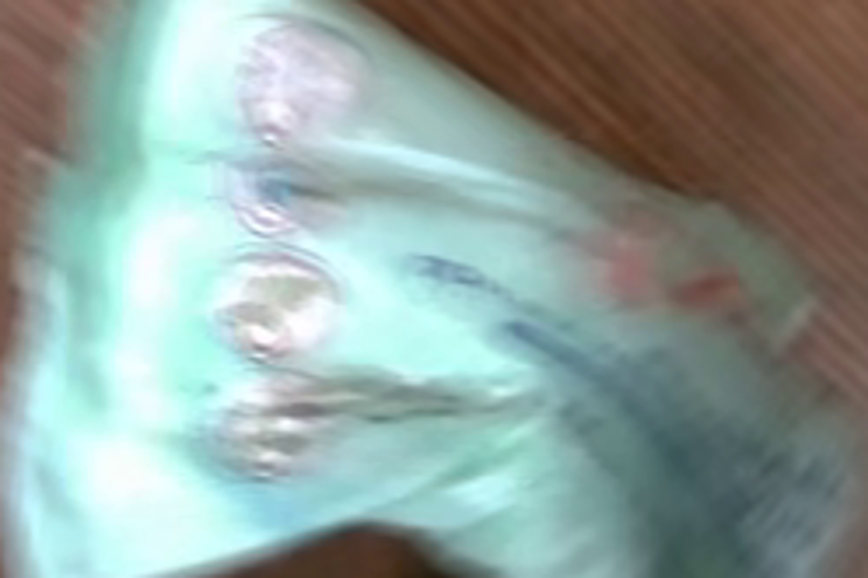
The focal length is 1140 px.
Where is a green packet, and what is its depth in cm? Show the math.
Pixel: (393, 324)
Endpoints: (36, 224), (820, 391)
Size in the image = sqrt((820 - 36)^2 + (391 - 224)^2) = 802 px
Actual size ≈ 12.2 cm
Depth = focal length * actual size / size in the image = 1140 * 12.2 / 802 = 17.3 cm
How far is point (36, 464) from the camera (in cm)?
17.2
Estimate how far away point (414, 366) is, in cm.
16.6
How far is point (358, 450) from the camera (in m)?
0.170
